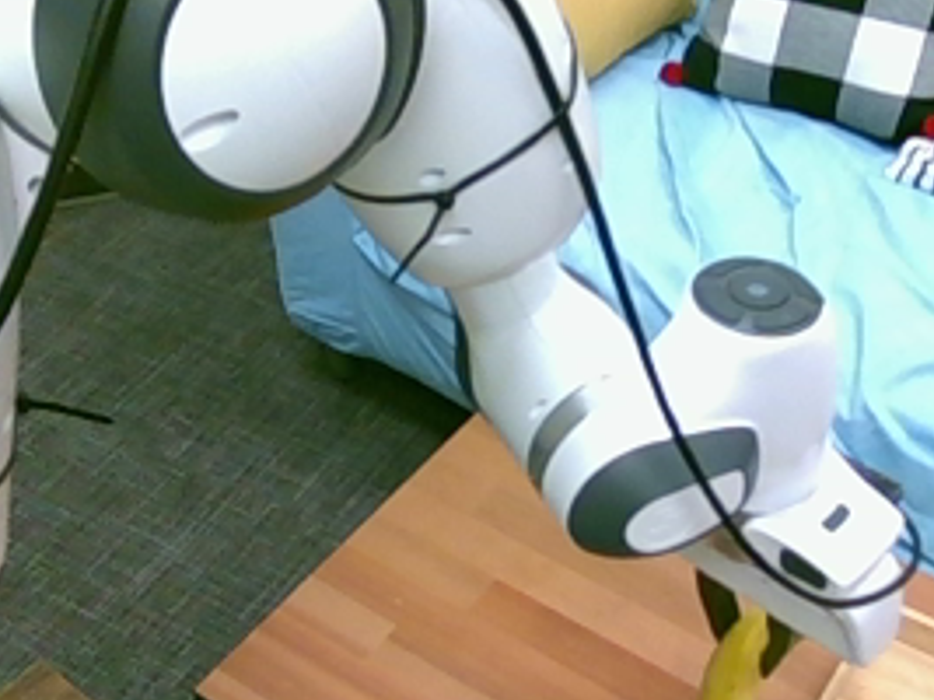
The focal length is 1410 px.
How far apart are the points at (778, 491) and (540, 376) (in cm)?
15.5
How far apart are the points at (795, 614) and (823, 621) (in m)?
0.023
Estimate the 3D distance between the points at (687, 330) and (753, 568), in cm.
21.5
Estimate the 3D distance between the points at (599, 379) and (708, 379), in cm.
6.1
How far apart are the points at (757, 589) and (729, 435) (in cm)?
20.3
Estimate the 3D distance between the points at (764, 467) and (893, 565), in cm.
14.5
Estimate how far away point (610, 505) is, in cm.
72.8
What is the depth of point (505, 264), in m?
0.556
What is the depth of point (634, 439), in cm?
72.7
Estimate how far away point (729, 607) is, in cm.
96.9
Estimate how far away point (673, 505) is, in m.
0.723
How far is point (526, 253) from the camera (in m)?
0.553
